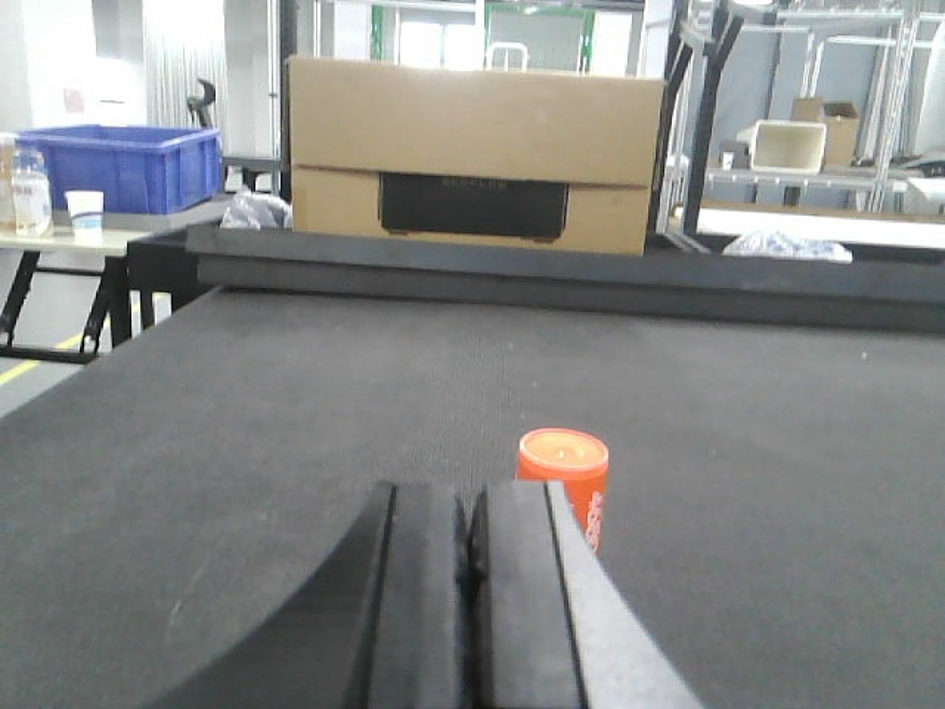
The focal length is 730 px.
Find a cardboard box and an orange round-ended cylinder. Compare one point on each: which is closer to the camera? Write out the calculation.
Cardboard box: at (496, 158), depth ≈ 91.5 cm
Orange round-ended cylinder: at (569, 457), depth ≈ 36.5 cm
Depths: 36.5 < 91.5
Closer to the camera: orange round-ended cylinder
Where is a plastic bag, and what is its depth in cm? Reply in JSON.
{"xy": [775, 244], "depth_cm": 166.9}
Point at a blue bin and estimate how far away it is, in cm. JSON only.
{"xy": [152, 170], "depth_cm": 148.9}
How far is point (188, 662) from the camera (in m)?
0.329
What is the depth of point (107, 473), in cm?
49.3
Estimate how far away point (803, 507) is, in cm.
49.7
